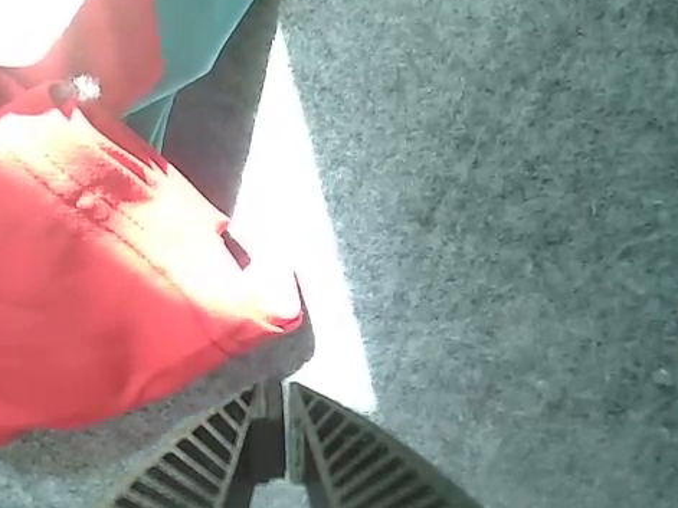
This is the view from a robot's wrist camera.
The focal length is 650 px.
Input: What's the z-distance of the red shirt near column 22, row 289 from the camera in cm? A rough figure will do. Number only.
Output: 18
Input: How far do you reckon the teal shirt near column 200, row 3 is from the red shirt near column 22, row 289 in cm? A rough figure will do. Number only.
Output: 10
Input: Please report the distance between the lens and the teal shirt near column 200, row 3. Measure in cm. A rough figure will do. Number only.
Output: 20
